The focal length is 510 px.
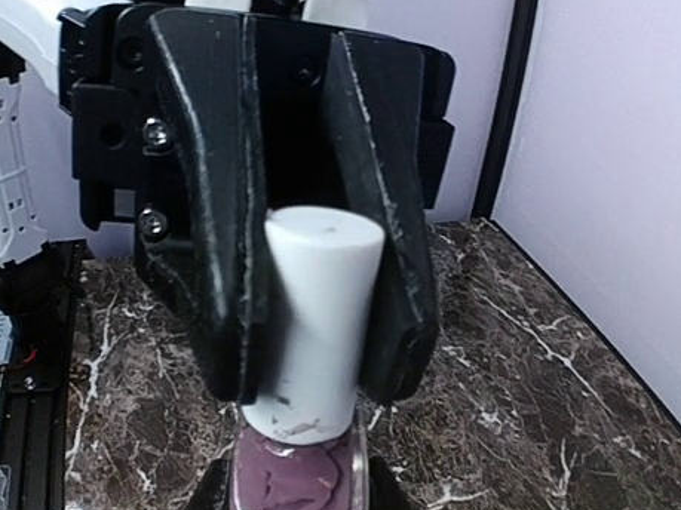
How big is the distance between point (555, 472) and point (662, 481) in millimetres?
146

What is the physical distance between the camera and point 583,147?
0.713 metres

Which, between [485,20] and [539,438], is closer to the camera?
[539,438]

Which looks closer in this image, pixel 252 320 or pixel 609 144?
pixel 252 320

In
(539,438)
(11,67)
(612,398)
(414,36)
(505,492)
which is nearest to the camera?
(11,67)

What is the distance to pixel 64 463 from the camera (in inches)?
17.04

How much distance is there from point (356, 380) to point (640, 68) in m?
0.706

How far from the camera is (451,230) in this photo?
87.5 centimetres

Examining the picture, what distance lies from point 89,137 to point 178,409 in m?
0.469

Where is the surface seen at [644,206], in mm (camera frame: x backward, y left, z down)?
(-615, -420, -59)

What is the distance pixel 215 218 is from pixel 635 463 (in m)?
0.622

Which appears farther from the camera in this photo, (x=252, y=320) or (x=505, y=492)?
(x=505, y=492)

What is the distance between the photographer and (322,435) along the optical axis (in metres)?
0.071

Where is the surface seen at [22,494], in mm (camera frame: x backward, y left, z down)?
(-395, 305, 244)

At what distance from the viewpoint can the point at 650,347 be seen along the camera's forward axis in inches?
24.38

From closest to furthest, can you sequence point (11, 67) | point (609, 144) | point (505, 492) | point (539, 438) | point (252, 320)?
point (252, 320) < point (11, 67) < point (505, 492) < point (539, 438) < point (609, 144)

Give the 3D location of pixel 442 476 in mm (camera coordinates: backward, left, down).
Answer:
(-485, -108, 228)

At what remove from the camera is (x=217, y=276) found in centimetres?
6.3

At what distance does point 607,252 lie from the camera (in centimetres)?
69.1

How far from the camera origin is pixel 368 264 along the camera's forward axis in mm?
65

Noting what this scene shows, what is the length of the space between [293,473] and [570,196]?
79.3 centimetres

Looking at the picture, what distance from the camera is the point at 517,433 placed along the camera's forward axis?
53.5 centimetres

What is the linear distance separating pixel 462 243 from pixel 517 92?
28.6 centimetres
